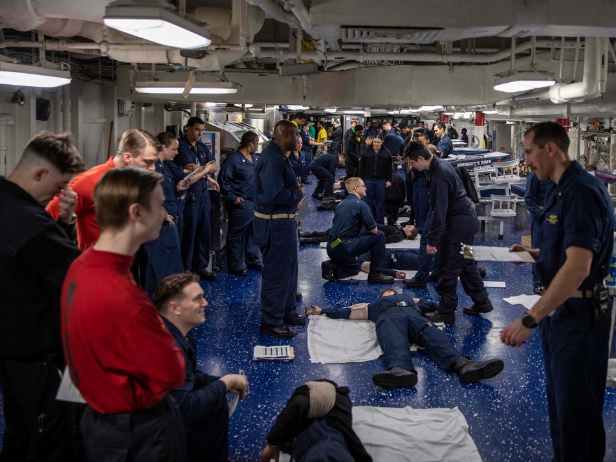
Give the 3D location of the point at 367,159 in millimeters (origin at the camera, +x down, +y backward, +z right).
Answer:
(-1233, -10133, 1021)

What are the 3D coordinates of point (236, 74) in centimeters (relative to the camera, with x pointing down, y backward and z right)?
(-255, -956, -117)

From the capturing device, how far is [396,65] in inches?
365

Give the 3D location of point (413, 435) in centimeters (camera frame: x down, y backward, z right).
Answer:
(128, -370, 66)

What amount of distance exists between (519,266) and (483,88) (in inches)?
107

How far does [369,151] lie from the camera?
33.3ft

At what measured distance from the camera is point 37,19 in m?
4.07

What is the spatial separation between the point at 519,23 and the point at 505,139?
22.4 m

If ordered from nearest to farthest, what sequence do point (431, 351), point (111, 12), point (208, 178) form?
point (111, 12)
point (431, 351)
point (208, 178)

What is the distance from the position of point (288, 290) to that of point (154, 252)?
1.29 meters

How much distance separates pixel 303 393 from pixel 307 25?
102 inches

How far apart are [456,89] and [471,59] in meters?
0.55

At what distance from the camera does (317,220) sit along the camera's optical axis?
11.5m

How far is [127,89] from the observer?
917cm

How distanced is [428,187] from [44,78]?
12.1 feet

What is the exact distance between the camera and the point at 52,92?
7.80m

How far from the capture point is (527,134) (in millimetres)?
3195

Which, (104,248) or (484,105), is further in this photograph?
(484,105)

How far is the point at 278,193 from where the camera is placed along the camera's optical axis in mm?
5346

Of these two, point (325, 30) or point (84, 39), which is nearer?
point (325, 30)

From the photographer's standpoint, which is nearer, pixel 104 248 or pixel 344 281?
pixel 104 248

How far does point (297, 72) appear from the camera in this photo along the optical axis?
656cm

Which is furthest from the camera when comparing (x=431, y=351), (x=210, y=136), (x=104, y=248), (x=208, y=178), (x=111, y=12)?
(x=210, y=136)
